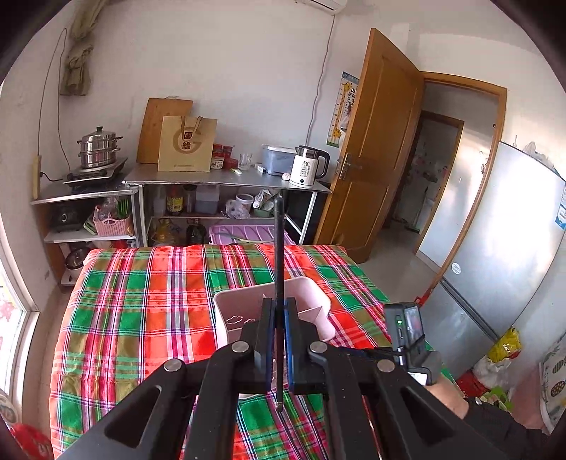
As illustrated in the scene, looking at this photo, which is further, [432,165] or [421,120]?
[432,165]

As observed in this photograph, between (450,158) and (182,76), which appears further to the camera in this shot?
(450,158)

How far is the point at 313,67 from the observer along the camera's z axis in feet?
3.942

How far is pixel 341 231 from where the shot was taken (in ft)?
5.382

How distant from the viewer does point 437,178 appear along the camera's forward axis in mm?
2996

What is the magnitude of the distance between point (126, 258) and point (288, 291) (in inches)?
16.26

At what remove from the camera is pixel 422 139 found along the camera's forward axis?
2.637 meters

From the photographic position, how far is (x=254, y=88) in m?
1.186

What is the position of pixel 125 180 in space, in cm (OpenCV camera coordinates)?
(-75.4, -32.4, 82.1)

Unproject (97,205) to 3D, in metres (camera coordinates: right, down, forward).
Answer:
(-1.021, -0.238, 0.872)

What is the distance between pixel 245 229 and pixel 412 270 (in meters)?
2.022

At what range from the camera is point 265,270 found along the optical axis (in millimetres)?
540

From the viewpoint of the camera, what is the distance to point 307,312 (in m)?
0.294

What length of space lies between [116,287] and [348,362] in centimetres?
47.9

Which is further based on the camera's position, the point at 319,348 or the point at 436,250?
the point at 436,250

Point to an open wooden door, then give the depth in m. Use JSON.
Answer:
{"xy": [375, 142], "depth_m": 1.292}

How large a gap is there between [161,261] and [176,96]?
3.981ft

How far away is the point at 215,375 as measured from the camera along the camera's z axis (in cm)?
6.3
